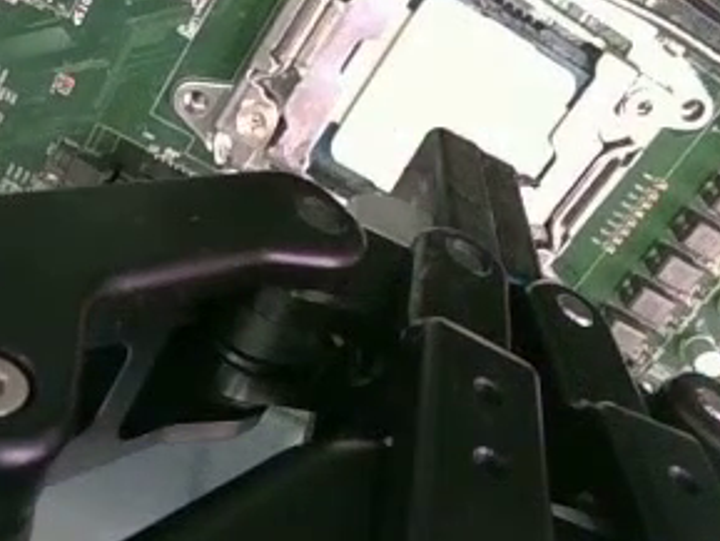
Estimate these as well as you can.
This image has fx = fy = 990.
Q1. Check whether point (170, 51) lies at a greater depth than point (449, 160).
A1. Yes

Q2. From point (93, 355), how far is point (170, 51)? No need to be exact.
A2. I get 13cm.

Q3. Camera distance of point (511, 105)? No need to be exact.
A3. 21cm from the camera.

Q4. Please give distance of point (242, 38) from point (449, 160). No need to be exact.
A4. That's roughly 8cm.

